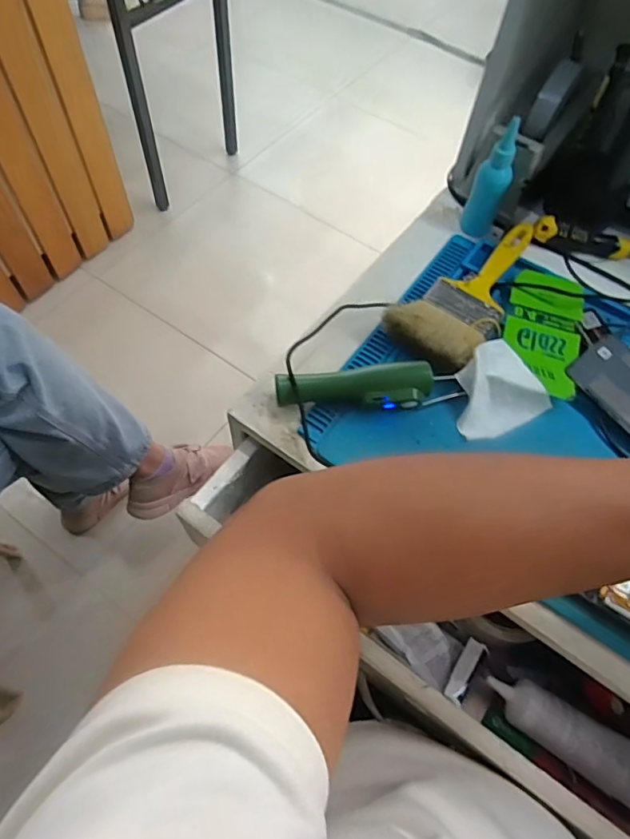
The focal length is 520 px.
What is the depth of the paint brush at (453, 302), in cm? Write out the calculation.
Edge pixels: (384, 327), (533, 231)
Actual size across the view ~ 17.6 cm
Apparent size = sqrt((533 - 384)**2 + (327 - 231)**2) = 177 px
Distance = focal length * actual size / apparent size = 520 * 17.6 / 177 = 51.7 cm
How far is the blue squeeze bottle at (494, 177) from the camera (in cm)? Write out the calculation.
Edge pixels: (519, 117), (466, 235)
Actual size across the view ~ 13.4 cm
Apparent size = sqrt((519 - 466)**2 + (235 - 117)**2) = 129 px
Distance = focal length * actual size / apparent size = 520 * 13.4 / 129 = 54.0 cm
